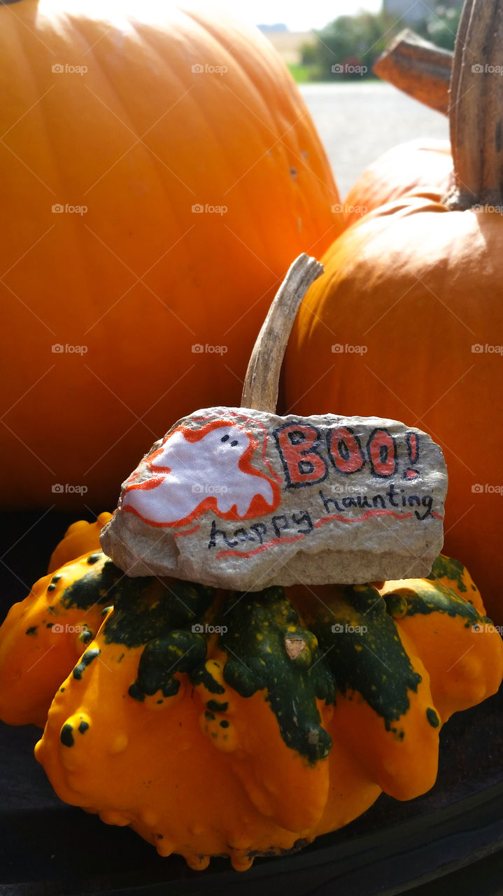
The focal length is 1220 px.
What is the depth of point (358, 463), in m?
0.352
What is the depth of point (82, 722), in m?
0.329
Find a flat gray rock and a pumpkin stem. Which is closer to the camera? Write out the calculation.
Flat gray rock: at (281, 502), depth ≈ 34.5 cm
Pumpkin stem: at (276, 337), depth ≈ 42.0 cm
Compare the depths: 34.5 < 42.0
Answer: flat gray rock
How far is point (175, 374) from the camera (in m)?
0.489
